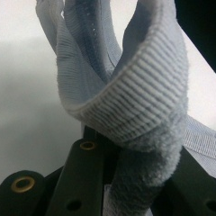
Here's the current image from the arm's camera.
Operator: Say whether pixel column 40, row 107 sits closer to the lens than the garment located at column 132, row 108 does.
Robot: No.
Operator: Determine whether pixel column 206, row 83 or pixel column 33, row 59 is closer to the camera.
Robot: Pixel column 33, row 59.
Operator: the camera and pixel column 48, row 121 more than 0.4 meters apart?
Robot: No.
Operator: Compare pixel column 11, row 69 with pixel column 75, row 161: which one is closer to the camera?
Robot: Pixel column 75, row 161.
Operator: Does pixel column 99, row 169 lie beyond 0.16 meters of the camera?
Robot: No.
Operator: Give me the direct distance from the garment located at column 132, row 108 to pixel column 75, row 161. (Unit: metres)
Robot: 0.028 meters.
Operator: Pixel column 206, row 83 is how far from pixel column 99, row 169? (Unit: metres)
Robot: 0.413 meters.
